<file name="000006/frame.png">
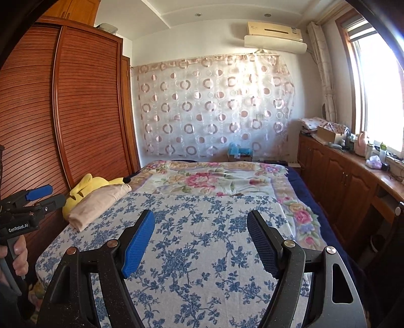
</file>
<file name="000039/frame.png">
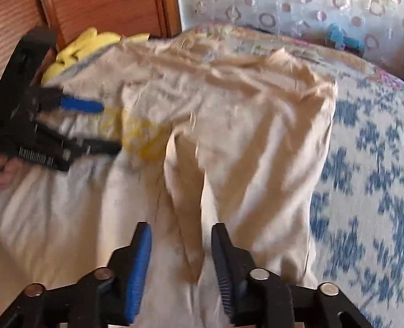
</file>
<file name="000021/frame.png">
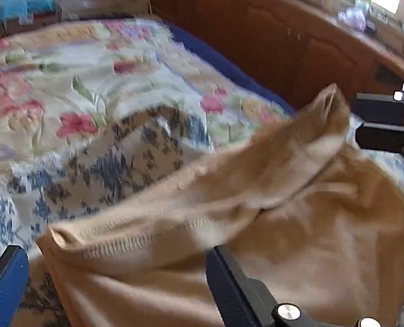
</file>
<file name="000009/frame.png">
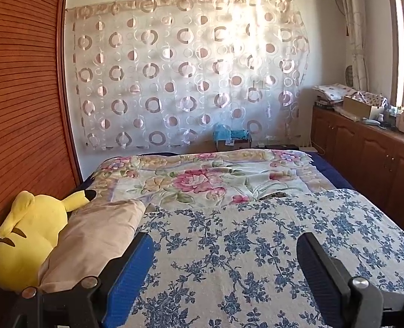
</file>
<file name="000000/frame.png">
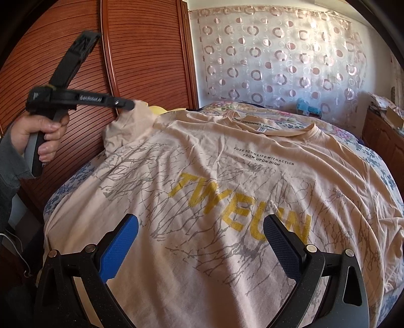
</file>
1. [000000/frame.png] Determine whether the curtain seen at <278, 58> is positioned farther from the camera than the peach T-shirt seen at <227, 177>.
yes
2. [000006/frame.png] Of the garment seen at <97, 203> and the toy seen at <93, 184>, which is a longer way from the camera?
the toy
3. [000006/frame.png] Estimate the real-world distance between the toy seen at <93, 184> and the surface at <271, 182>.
48.4 inches
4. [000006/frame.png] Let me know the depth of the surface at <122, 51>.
39.8 inches
